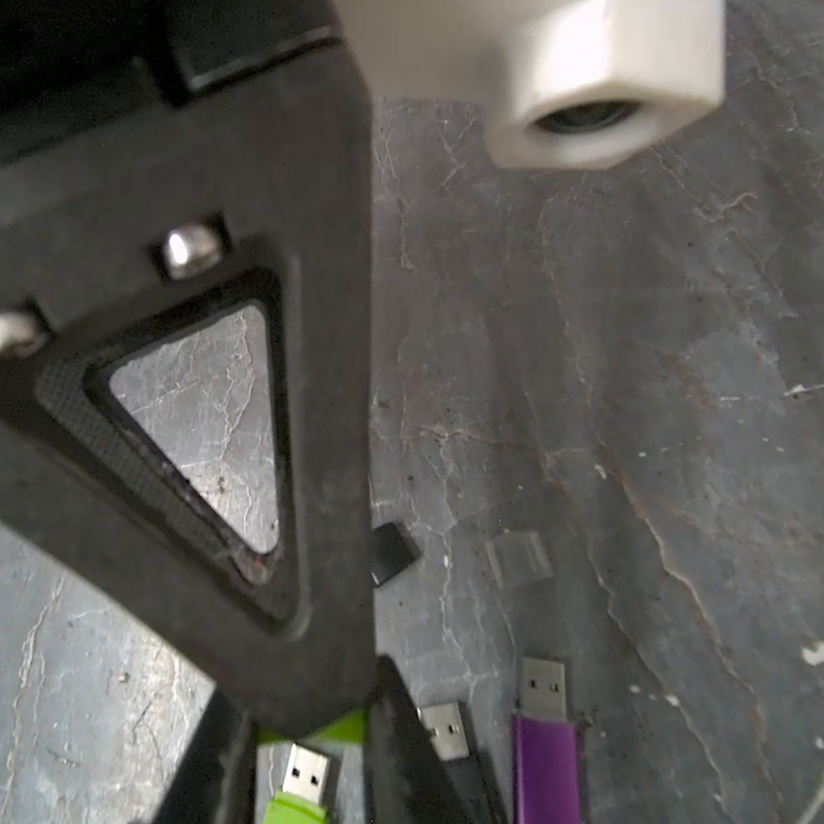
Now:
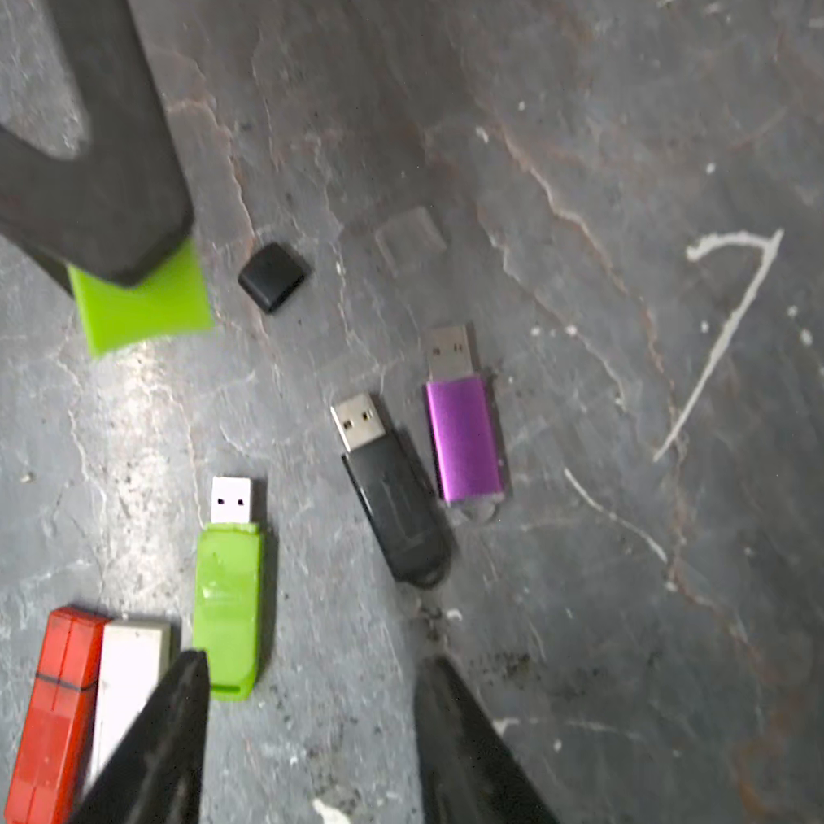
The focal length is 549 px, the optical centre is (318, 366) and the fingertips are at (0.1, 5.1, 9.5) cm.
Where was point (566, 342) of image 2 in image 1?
[666, 712]
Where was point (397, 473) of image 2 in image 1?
[475, 807]
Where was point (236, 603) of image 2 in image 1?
out of view
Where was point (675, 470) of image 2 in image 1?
out of view
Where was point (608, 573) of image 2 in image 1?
out of view
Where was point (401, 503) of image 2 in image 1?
out of view
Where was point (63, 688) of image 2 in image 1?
out of view
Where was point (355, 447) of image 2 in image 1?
[436, 760]
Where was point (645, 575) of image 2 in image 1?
out of view
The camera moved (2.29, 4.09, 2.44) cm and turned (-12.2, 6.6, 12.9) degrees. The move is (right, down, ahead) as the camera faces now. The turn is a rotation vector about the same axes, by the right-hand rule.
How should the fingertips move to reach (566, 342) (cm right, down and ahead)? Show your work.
In image 1: (666, 712)
Lens distortion: small, but non-square pixels can throw off triangulation
Depth by eye ≈ 16.1 cm
Right of the camera = (x - centre x) * depth / focal length = (566 - 318) * 16.1 / 549 = 7.3 cm
Down from the camera = (y - centre y) * depth / focal length = (342 - 366) * 16.1 / 549 = -0.7 cm
Offset = (right, down, depth) - fingertips = (7.3, -0.7, 16.1) - (0.1, 5.1, 9.5) = (7.2, -5.8, 6.6) cm
Is that point where the fingertips would close? no
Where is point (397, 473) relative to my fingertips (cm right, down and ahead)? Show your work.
In image 1: (475, 807)
Lens distortion: small, but non-square pixels can throw off triangulation
Depth by eye ≈ 15.4 cm
Right of the camera ≈ 2.2 cm
Down from the camera ≈ 2.8 cm
Offset = (right, down, depth) - fingertips = (2.2, 2.8, 15.4) - (0.1, 5.1, 9.5) = (2.1, -2.3, 5.9) cm
Is that point where the fingertips would close? no
